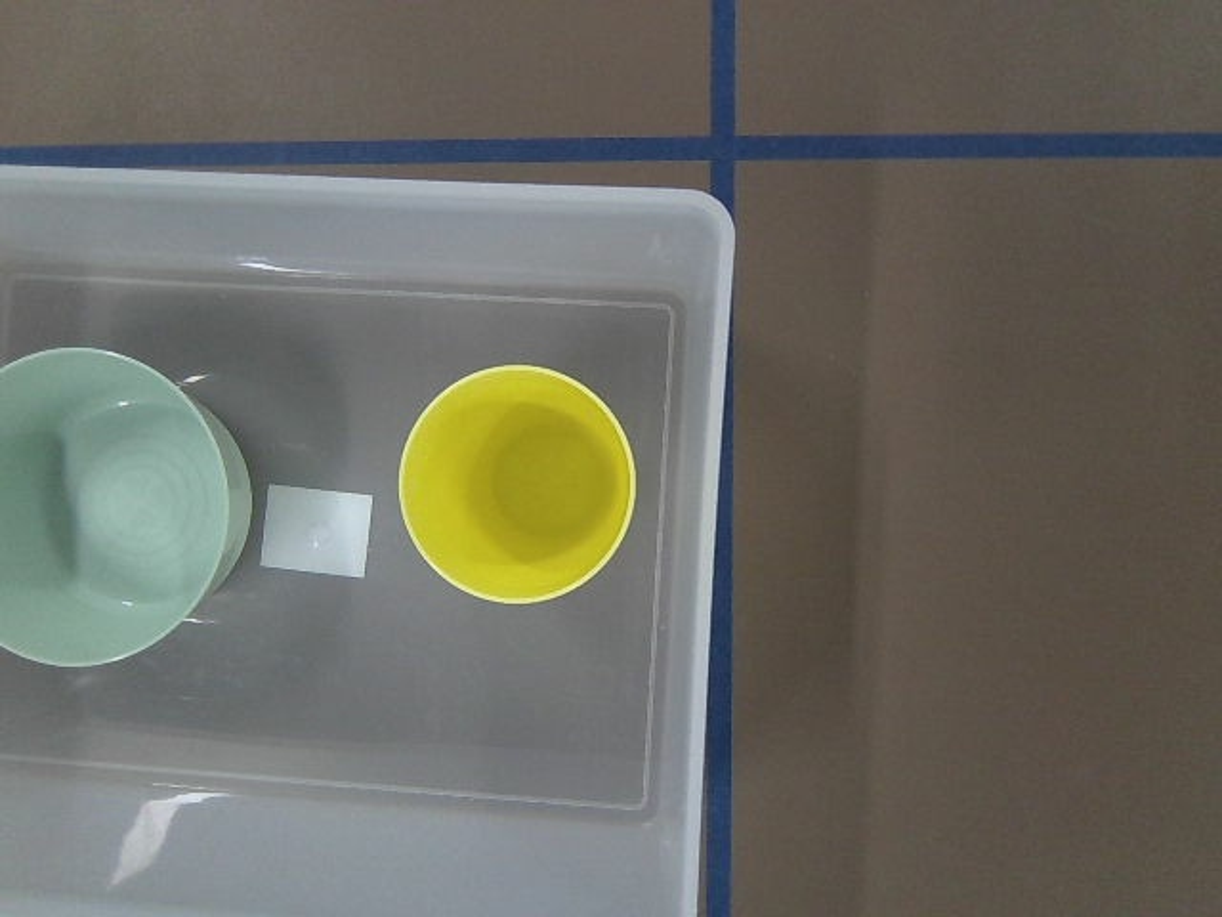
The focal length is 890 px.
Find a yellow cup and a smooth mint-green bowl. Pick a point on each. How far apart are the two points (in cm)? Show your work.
Yellow cup: pixel (516, 472), depth ≈ 36.5 cm
Smooth mint-green bowl: pixel (125, 482), depth ≈ 37.6 cm
Difference in the image plane ≈ 16.7 cm
Depth difference = 37.6 - 36.5 = 1.1 cm
Distance = √(difference in the image plane² + depth difference²) = √(16.7² + 1.1²) = 16.7 cm
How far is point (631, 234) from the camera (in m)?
0.299
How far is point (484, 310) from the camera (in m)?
0.370
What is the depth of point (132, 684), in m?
0.377
